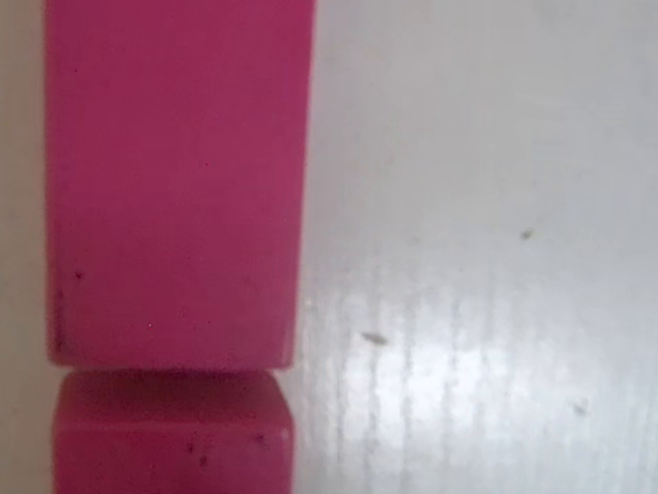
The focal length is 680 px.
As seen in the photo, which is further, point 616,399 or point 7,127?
point 616,399

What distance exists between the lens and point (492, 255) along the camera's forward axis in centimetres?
9.6

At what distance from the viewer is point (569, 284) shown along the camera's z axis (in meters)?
0.100

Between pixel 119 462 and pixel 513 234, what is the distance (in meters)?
0.057

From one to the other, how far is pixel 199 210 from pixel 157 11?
0.065ft

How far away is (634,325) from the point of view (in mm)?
104

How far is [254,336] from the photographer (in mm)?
76

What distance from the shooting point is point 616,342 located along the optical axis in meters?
0.104

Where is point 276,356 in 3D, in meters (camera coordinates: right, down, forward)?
(-0.006, 0.011, 0.078)

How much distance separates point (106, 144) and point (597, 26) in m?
0.062

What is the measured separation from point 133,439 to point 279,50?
0.043 metres

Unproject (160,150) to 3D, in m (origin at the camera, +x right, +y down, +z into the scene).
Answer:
(-0.018, -0.009, 0.069)

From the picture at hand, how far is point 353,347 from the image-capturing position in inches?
3.75

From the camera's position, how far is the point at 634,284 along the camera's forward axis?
4.02 inches

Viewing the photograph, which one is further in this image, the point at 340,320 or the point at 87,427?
the point at 340,320

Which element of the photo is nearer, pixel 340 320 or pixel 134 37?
pixel 134 37

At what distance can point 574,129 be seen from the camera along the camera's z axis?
0.310 feet

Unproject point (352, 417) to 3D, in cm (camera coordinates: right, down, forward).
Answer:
(0.2, 2.2, 9.8)

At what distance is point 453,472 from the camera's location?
0.104m

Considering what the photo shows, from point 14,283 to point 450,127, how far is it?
2.31 inches

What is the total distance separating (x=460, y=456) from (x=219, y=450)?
40 millimetres
